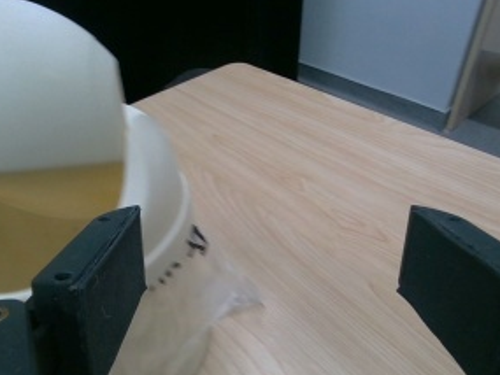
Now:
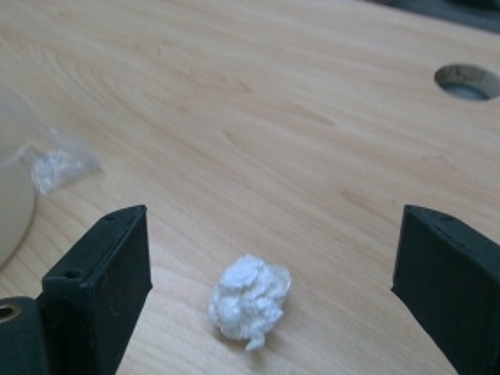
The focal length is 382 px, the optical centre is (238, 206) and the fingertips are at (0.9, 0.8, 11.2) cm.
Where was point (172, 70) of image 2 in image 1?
[315, 208]
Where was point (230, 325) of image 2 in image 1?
out of view
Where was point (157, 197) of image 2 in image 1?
[311, 339]
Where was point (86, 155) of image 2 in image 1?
[248, 287]
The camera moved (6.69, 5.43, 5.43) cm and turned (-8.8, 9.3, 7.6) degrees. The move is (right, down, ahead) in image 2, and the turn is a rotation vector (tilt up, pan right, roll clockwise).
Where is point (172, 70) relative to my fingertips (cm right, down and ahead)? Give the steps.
Match in image 1: (315, 208)
Lens distortion: small
With the camera's turn undone = (315, 208) rotated by (8.8, -9.3, -7.6) degrees = (248, 143)
Parallax in x = 248 - 172 = 76 px
Pixels from centre = 248 - 238 = 10 px
Depth = (focal length * move right - pixels from centre * move ahead) / parallax = (382 * 6.69 - 10 * 5.43) / 76 = (2555.58 - 54.3) / 76 = 2501.28 / 76 = 32.9 cm
Right of the camera = (x - centre x) * depth / focal length = (172 - 238) * 32.9 / 382 = -5.7 cm
Down from the camera = (y - centre y) * depth / focal length = (70 - 206) * 32.9 / 382 = -11.7 cm
From the fingertips = (right, down, depth) - fingertips = (-5.7, -11.7, 32.9) - (0.9, 0.8, 11.2) = (-6.6, -12.5, 21.7) cm
Between the fingers? no
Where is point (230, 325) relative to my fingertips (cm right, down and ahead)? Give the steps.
Match in image 1: out of view, so can't triangulate
Depth by eye ≈ 16.8 cm
Right of the camera = (x - centre x) * depth / focal length = (230 - 238) * 16.8 / 382 = -0.4 cm
Down from the camera = (y - centre y) * depth / focal length = (325 - 206) * 16.8 / 382 = 5.2 cm
From the fingertips = (right, down, depth) - fingertips = (-0.4, 5.2, 16.8) - (0.9, 0.8, 11.2) = (-1.3, 4.4, 5.6) cm
Between the fingers? no
